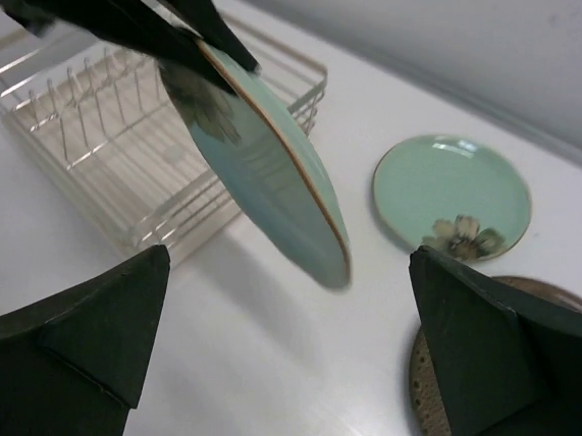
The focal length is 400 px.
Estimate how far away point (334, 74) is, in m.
0.68
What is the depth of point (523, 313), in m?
0.08
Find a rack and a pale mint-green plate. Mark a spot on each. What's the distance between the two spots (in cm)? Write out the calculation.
Rack: pixel (93, 115), depth ≈ 61.5 cm
Pale mint-green plate: pixel (446, 192), depth ≈ 53.7 cm
Offset across the image ≈ 52.9 cm
Depth offset = 61.5 − 53.7 = 7.8 cm
Distance = √(offset across the image² + depth offset²) = √(52.9² + 7.8²) = 53.5 cm
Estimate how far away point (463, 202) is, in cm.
52.7
